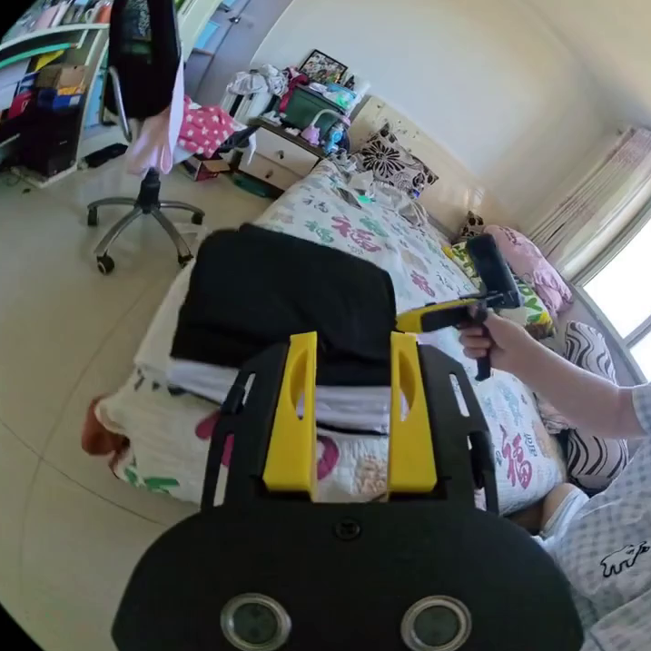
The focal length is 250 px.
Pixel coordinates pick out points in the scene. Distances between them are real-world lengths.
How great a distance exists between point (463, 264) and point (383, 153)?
95.2cm

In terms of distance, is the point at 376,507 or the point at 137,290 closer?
the point at 376,507

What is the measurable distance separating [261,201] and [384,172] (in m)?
0.87

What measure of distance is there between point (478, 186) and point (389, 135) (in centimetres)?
96.0

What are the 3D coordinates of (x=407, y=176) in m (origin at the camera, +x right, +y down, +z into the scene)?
(0.565, -1.082, 1.598)

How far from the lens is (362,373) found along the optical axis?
240 millimetres

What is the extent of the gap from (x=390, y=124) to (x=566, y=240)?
5.433 ft

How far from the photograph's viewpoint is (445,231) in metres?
2.06

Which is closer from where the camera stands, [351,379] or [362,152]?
[351,379]

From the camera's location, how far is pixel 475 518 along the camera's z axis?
41 mm

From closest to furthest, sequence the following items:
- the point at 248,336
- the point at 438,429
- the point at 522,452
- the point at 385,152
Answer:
the point at 438,429
the point at 248,336
the point at 522,452
the point at 385,152

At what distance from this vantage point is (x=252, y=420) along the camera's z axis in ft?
0.26

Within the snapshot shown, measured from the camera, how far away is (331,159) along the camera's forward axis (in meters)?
1.47

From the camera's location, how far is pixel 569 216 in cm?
134.2

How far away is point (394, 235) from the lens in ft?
3.56

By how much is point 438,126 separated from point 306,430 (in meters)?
2.34

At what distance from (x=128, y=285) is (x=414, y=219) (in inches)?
63.05

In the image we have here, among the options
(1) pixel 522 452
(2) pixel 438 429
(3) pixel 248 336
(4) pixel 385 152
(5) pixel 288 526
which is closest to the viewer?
(5) pixel 288 526

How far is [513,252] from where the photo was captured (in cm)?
148.6

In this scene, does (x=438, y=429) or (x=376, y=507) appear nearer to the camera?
(x=376, y=507)

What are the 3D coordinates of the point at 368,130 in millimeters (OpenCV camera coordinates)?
(285, -1497, 1600)

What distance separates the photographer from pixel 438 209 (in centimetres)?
194.6

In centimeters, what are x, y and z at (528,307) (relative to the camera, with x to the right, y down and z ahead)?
(126.0, -11.9, 126.4)
